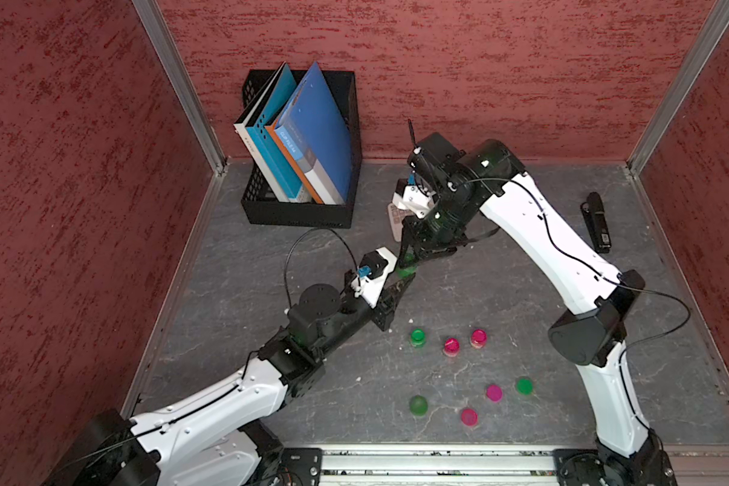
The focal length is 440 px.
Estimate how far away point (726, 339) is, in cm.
93.0
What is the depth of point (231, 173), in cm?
121.1
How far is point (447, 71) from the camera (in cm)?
103.8
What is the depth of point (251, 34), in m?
0.972
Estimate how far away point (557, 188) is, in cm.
117.8
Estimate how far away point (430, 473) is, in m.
0.767
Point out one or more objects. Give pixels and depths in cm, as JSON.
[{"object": "green lid", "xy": [419, 405], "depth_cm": 82.6}, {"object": "black stapler", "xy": [593, 209], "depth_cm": 110.1}, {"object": "orange spine book", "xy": [315, 197], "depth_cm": 102.0}, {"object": "teal book", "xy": [260, 135], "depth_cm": 88.8}, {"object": "blue book", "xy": [312, 124], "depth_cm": 92.4}, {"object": "black mesh file holder", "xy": [262, 205], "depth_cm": 109.7}]
